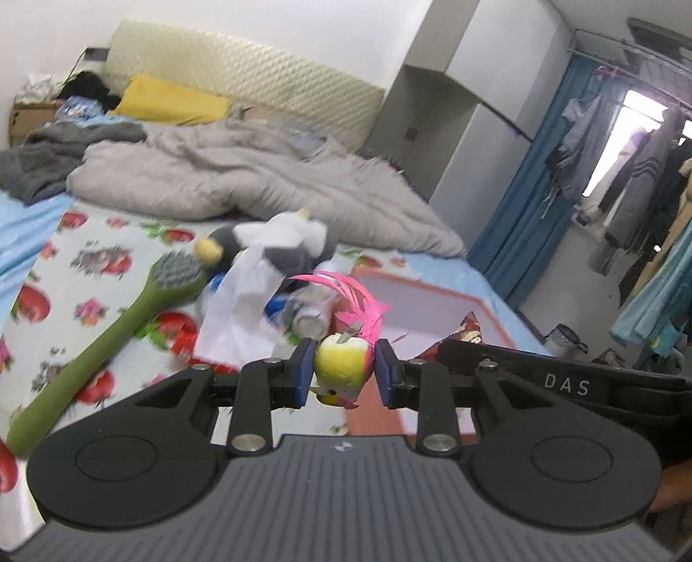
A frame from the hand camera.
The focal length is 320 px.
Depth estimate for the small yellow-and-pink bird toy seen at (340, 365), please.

About 13 centimetres from the camera.

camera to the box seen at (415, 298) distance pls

Its depth is about 63 centimetres.

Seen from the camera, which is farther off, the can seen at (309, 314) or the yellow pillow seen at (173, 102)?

The yellow pillow.

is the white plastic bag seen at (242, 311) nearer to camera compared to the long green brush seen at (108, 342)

no

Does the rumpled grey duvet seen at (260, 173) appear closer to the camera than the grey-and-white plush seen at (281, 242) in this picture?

no

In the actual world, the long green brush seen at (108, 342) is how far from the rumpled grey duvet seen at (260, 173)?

The distance is about 57 centimetres.

